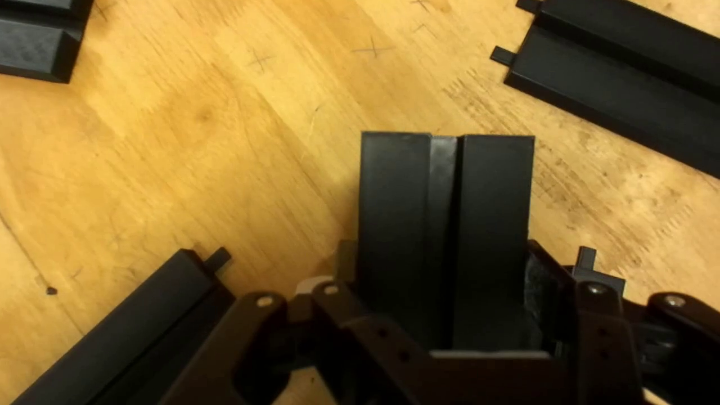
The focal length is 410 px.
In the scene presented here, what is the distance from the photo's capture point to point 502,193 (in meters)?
0.154

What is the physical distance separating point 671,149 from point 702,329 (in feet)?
0.478

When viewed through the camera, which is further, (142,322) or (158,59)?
(158,59)

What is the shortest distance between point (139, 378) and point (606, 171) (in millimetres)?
254

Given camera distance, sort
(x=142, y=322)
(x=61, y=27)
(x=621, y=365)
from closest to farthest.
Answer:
1. (x=621, y=365)
2. (x=142, y=322)
3. (x=61, y=27)

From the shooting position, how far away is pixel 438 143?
0.155 metres

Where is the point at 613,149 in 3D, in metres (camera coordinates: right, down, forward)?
(0.132, -0.029, 0.216)

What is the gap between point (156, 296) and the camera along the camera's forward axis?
0.198 meters

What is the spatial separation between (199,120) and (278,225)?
7.1cm

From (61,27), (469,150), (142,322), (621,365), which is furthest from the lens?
(61,27)

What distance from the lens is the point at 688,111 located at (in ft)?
0.707

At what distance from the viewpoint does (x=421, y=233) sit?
0.152 m

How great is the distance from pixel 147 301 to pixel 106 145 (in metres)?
0.088

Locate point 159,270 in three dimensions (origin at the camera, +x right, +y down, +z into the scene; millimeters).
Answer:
(-98, 32, 200)

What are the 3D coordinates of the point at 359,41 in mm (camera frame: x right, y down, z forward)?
(-1, -89, 225)

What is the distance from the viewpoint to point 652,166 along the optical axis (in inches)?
8.44

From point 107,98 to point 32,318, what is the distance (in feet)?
0.395

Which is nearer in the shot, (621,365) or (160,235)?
(621,365)

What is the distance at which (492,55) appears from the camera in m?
0.221

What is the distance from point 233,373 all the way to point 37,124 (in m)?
0.216

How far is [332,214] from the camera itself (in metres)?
0.215

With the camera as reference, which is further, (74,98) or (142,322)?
(74,98)

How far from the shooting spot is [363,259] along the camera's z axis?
0.493 ft
